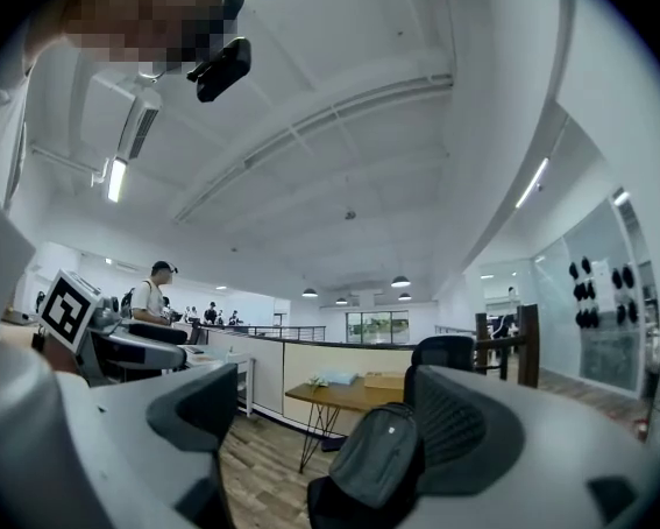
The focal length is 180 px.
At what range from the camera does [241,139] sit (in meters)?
1.92

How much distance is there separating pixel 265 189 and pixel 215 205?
4.368 ft

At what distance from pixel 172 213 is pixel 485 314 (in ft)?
20.68

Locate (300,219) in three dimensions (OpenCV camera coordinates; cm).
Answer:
(-67.3, -105.1, 400.8)

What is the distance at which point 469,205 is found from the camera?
1.91 m

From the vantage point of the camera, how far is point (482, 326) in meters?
2.06

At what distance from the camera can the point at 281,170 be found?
270.3 cm

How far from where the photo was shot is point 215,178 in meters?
2.45

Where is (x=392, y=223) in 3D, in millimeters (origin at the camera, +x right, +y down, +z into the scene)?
(1496, -995, 4034)

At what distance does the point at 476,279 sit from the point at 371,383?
3.50 m

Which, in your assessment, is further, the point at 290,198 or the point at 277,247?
the point at 277,247

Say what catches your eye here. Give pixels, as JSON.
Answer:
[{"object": "backpack", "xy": [376, 455]}]

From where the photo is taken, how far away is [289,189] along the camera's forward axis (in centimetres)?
311.3

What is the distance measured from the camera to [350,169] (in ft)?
8.93

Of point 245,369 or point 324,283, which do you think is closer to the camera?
point 245,369

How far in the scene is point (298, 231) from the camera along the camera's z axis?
14.517ft

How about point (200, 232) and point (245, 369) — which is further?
point (200, 232)

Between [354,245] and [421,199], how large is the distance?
2.27m
